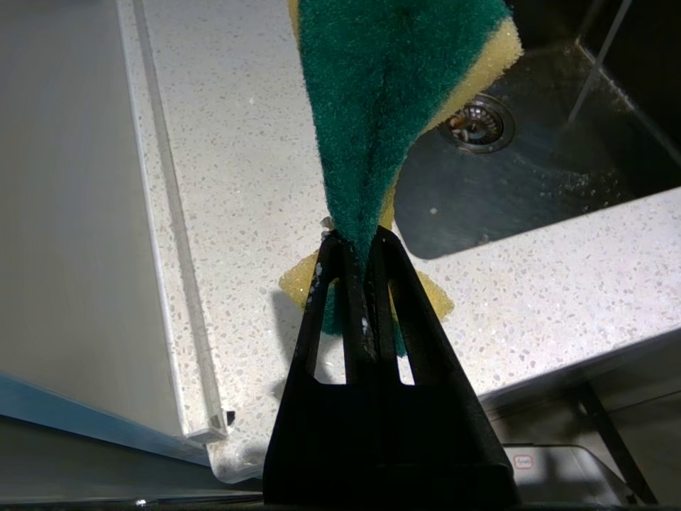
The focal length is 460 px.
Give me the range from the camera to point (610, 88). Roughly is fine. 68 cm
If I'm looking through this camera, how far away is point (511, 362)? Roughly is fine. 29 cm
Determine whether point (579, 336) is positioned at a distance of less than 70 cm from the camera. yes
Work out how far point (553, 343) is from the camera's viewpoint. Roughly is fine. 29 cm
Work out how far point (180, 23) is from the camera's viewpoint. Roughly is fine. 46 cm
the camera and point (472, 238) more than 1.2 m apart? no
